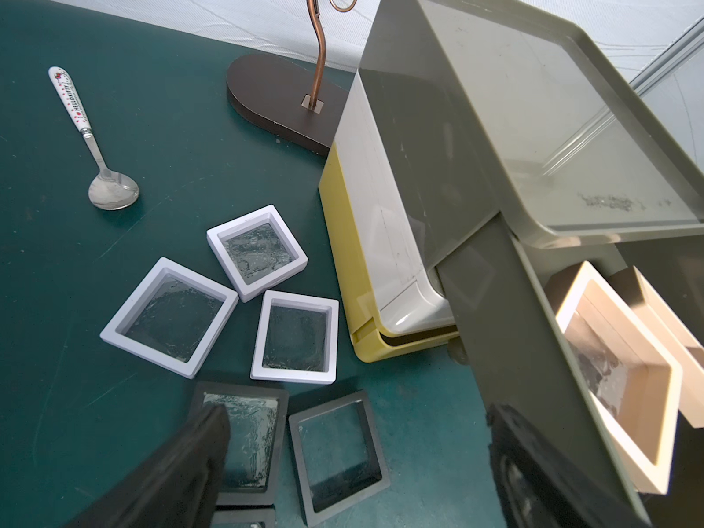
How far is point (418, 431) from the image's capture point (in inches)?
10.77

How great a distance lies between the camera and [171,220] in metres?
0.280

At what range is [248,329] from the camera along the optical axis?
26.3 centimetres

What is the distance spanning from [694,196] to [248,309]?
1.109ft

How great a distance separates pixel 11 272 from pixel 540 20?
0.450 m

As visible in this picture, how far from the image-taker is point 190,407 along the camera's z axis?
21.7 cm

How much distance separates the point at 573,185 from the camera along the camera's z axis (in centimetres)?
14.3

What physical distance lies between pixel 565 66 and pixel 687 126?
687 millimetres

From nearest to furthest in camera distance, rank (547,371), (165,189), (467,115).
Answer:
(547,371) < (467,115) < (165,189)

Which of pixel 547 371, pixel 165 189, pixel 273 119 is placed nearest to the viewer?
pixel 547 371

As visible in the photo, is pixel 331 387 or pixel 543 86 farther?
pixel 331 387

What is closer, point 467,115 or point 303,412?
point 467,115

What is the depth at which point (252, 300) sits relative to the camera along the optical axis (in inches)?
10.79

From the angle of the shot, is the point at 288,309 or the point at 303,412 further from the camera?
the point at 288,309

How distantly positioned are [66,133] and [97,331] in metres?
0.187

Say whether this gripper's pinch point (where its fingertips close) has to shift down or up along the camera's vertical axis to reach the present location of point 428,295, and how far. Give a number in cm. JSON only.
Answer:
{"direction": "up", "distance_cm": 3.0}

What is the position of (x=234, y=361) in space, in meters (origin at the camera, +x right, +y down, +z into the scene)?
(-0.097, 0.075, 0.250)

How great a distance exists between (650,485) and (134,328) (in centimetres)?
33.8

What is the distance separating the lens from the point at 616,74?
22.5 centimetres

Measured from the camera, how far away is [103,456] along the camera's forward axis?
202mm

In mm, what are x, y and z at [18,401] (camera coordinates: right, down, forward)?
(-217, 83, 199)

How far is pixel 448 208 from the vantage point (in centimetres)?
15.7

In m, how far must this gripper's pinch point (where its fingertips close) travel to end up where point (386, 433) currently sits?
0.194

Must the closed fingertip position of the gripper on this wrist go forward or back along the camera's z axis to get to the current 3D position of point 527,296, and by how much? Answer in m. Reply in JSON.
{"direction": "forward", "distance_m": 0.025}

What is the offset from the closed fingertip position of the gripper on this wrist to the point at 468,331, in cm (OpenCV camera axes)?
(5.8, -1.5, 5.7)

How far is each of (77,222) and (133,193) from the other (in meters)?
0.046

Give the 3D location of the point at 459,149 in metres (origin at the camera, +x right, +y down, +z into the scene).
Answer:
(0.054, -0.054, 0.146)
